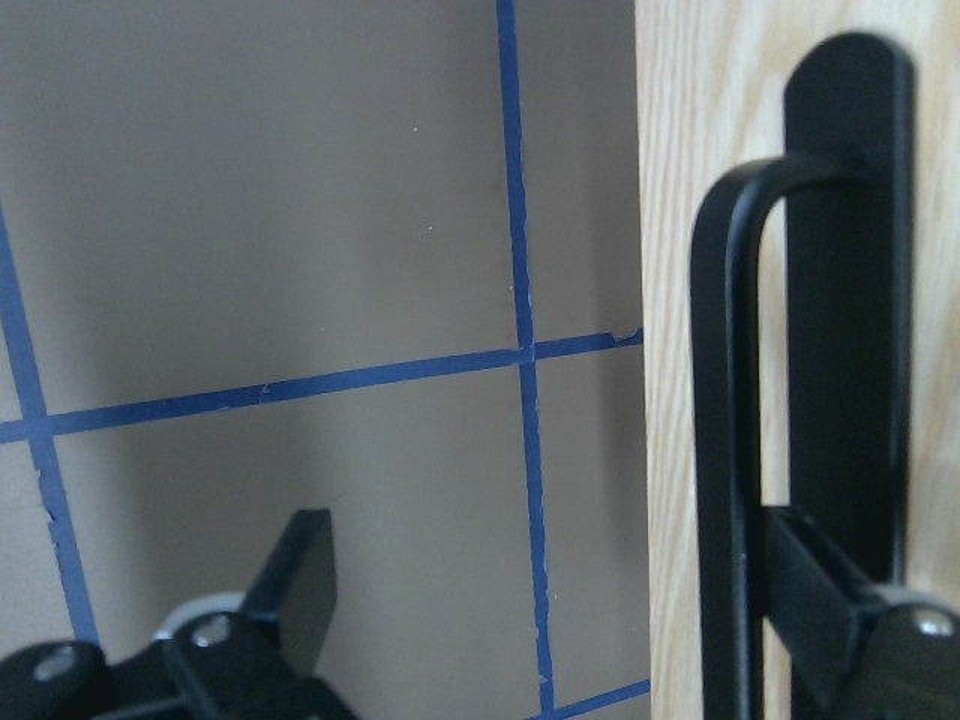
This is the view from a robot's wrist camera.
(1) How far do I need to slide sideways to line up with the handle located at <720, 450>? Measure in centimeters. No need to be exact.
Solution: Should be 3 cm to the right.
